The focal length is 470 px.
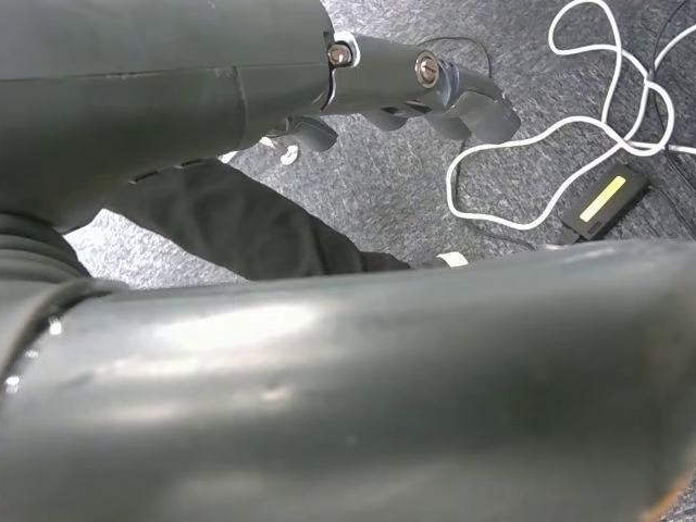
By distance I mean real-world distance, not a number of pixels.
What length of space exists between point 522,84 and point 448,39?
16.0 centimetres

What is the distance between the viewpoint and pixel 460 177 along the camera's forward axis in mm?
624

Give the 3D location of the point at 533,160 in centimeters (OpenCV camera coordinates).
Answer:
(23.0, -12.5, 56.8)

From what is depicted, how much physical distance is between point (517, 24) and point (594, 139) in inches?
9.06

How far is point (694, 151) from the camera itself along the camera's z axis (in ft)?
1.492

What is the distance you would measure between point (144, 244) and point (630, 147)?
3.001ft

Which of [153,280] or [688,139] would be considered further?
[153,280]

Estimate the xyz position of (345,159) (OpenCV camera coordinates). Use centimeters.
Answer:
(-0.3, -16.3, 76.0)

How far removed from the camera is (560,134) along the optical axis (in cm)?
55.6

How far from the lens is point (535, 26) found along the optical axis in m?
0.626

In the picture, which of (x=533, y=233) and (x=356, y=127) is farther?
(x=356, y=127)

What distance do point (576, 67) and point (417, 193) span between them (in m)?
0.256

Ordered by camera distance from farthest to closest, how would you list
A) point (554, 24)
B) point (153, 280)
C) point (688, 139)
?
point (153, 280) > point (554, 24) > point (688, 139)

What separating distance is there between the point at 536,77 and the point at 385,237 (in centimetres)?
29.1

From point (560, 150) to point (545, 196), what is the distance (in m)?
0.061

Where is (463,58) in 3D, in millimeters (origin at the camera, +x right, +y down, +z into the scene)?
(170, -296, 677)

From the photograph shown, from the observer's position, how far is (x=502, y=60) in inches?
25.19

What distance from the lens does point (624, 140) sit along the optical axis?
1.643 feet

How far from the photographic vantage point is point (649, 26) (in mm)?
530

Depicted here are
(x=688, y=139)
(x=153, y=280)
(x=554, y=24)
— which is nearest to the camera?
(x=688, y=139)

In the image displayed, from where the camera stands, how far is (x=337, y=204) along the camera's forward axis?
28.99 inches

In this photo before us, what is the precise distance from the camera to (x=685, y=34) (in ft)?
1.645
